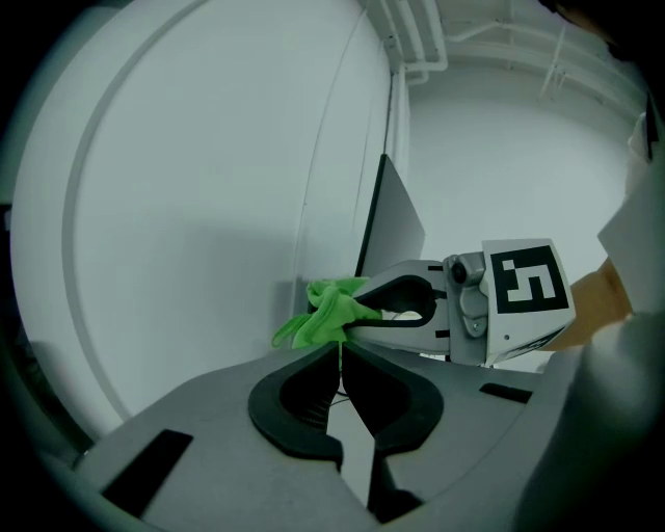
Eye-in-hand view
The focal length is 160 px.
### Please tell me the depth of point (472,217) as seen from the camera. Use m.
around 0.882 m

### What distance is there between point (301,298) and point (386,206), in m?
around 0.362 m

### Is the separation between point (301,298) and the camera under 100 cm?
yes

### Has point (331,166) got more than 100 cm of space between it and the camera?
no

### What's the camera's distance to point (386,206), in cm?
around 21.9 cm

